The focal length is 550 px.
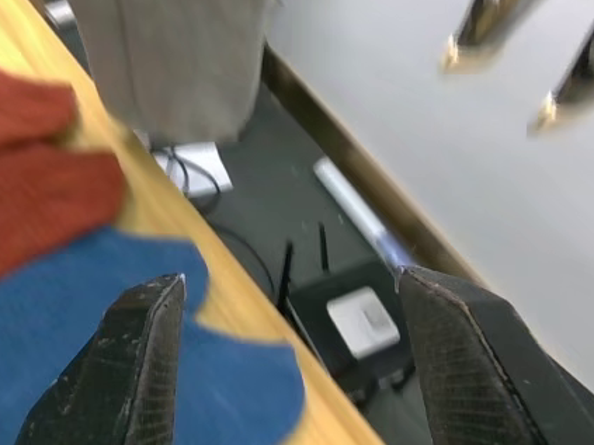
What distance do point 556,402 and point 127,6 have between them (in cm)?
29.4

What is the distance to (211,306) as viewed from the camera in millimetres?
341

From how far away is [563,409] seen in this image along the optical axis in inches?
2.52

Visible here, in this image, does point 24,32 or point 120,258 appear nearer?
point 120,258

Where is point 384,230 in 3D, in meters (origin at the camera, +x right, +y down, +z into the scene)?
(0.189, 0.018, 1.236)

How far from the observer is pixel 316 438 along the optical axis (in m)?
0.312

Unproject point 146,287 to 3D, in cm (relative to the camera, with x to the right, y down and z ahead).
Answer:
(-2.5, 1.0, 8.8)

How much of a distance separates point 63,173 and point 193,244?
108 mm

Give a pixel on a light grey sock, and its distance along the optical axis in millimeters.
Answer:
(172, 23), 306 millimeters

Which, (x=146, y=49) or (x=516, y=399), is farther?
(x=146, y=49)

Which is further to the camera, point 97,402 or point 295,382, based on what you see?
point 295,382

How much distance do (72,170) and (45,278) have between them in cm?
8.3

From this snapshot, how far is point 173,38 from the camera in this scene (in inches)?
12.43

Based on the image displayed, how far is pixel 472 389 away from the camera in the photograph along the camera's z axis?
0.074 metres

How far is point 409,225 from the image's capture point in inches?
48.39

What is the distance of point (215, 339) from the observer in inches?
12.73

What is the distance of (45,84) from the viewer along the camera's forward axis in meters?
0.406

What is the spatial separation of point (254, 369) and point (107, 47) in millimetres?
210
